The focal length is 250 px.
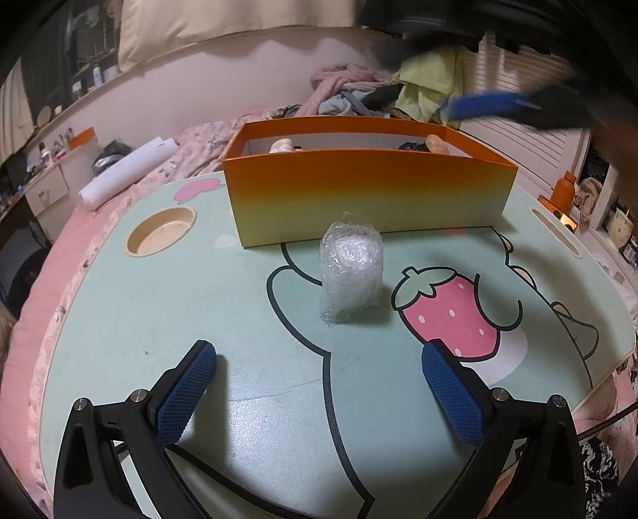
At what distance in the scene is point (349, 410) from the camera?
0.323ft

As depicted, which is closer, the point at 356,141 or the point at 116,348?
the point at 116,348

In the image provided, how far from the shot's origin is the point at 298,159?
135mm

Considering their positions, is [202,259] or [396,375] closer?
[396,375]

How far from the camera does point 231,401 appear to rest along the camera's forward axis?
102mm

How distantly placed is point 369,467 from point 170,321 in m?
0.141

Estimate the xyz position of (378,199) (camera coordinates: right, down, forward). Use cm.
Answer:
(4.3, -5.2, 16.3)

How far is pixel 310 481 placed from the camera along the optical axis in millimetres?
76

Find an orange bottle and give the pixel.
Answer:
(564, 192)

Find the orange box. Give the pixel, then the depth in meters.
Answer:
[367,192], 0.157 meters

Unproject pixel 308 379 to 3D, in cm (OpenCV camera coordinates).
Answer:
(-0.4, 5.2, 11.1)

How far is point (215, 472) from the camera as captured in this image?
76mm

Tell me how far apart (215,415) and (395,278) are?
0.138 metres

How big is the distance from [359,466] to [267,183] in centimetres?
16.1

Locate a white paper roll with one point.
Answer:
(128, 178)

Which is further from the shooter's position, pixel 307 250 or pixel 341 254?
pixel 307 250

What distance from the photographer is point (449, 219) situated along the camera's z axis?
18.8 cm

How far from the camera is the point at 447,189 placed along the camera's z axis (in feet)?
0.533

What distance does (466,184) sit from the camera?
0.527 feet

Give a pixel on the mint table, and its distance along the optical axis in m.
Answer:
(160, 311), 0.141 m

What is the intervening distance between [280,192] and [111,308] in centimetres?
15.8
